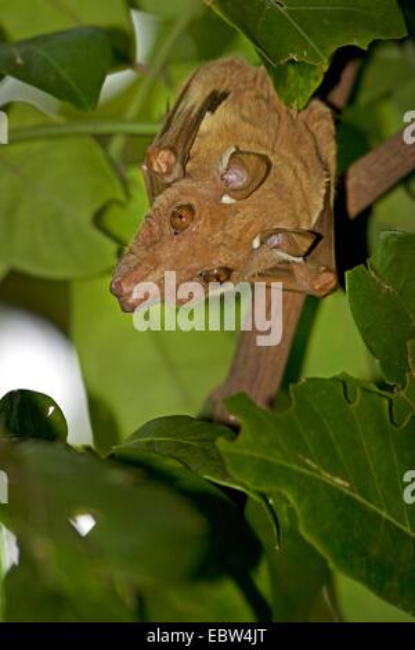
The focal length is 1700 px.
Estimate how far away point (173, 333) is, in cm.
93.0
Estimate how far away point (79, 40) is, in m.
0.796
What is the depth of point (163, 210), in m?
0.702
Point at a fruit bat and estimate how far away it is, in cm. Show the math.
Position in the image: (235, 190)
Edge pixels: (133, 309), (274, 90)
Apparent span = √((274 - 133)² + (309 - 90)²) = 260 px
Physical span ≈ 11.0 cm
Depth = focal length × physical span / apparent span = 1700 × 11.0 / 260 = 71.9 cm
